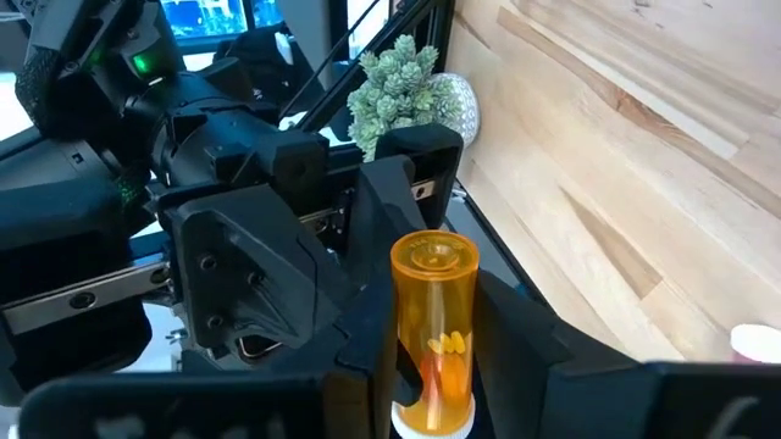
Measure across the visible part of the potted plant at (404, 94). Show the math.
Actual span: about 13.5 cm
Edge pixels: (348, 103), (469, 85)
Apparent span = sqrt((469 - 348)^2 + (103 - 85)^2) = 122 px
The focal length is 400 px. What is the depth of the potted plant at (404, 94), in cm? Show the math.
Depth = focal length * actual span / apparent span = 400 * 13.5 / 122 = 44.3 cm
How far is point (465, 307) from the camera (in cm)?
9.4
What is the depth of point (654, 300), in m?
0.298
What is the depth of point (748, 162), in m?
0.220
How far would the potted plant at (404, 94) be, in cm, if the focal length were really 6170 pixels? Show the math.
Depth = focal length * actual span / apparent span = 6170 * 13.5 / 122 = 682.7 cm
